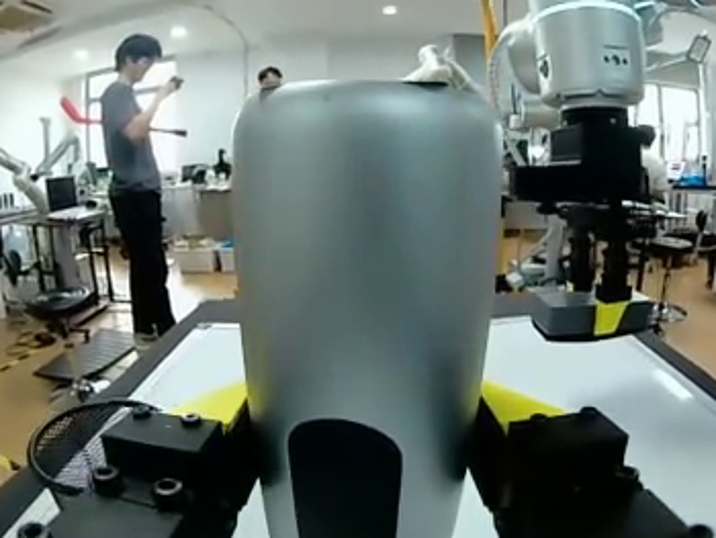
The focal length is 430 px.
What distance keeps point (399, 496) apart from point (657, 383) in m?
0.420

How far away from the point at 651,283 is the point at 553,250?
1364 millimetres

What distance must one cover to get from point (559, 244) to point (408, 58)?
3.536 meters

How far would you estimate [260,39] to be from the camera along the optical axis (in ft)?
15.430

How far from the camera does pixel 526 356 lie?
0.470m

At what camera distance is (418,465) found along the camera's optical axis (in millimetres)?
85

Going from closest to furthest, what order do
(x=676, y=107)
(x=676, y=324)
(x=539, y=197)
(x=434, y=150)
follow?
(x=434, y=150) → (x=539, y=197) → (x=676, y=324) → (x=676, y=107)

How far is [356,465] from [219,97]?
5.585 m

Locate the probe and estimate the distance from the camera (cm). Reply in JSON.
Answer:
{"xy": [367, 365], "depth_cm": 7.8}

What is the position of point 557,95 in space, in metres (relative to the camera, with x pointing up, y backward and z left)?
(0.137, -0.301, -0.161)

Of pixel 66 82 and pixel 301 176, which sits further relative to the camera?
pixel 66 82

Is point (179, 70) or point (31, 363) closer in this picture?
point (31, 363)

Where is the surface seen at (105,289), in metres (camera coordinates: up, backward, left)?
(-0.215, -3.205, 2.125)

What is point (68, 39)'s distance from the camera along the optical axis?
3.367 m

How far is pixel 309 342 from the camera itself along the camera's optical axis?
3.08 inches

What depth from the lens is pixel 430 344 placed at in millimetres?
79

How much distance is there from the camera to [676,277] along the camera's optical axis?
2968mm

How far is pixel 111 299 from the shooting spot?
9.668ft
